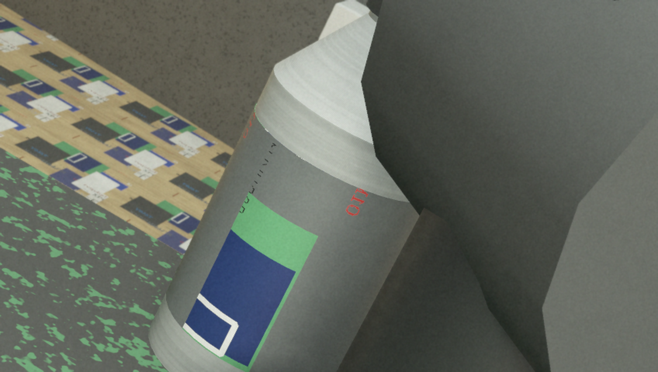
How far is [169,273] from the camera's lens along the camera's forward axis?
0.53 meters

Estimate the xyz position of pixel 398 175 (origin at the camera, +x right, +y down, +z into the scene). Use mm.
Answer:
(18, -3, 368)

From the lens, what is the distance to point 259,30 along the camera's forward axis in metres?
2.89

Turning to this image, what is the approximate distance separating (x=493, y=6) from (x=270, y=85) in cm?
13.3

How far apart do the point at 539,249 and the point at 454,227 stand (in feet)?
0.15

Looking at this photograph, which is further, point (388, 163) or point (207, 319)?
point (207, 319)

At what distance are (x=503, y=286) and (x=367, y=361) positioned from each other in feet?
0.19

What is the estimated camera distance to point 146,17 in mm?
2980

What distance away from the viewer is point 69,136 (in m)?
2.61

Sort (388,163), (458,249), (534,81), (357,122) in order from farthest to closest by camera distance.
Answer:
(357,122)
(388,163)
(458,249)
(534,81)

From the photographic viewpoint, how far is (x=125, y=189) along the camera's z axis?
98.49 inches

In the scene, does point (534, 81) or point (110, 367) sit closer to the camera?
point (534, 81)

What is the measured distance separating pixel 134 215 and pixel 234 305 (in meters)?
2.00

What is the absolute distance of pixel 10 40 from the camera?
2923mm

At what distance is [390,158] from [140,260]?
18.3cm

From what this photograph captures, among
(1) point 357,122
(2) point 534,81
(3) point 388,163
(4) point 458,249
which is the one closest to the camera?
(2) point 534,81

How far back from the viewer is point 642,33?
11.37 inches

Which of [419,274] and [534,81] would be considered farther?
[419,274]

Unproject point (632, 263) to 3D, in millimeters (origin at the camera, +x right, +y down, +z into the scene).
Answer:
(60, 15, 283)

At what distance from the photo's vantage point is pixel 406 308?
340 millimetres

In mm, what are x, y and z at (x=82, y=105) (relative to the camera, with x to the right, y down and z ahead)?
(-476, -157, 2780)

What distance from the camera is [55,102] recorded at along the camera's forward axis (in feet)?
8.94

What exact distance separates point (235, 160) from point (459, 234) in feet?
0.47
